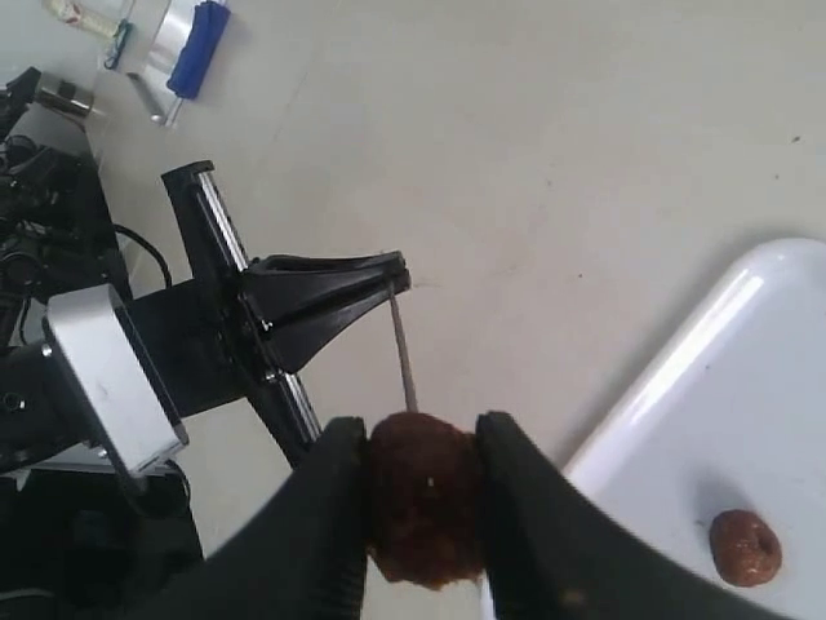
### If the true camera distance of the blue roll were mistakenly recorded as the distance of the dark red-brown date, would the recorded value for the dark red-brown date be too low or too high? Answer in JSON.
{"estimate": "too high"}

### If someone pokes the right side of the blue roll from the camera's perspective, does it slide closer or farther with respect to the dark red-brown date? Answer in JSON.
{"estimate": "farther"}

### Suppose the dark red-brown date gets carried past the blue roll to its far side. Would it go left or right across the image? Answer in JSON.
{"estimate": "left"}

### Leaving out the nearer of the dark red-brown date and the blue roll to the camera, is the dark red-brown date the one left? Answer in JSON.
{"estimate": "no"}

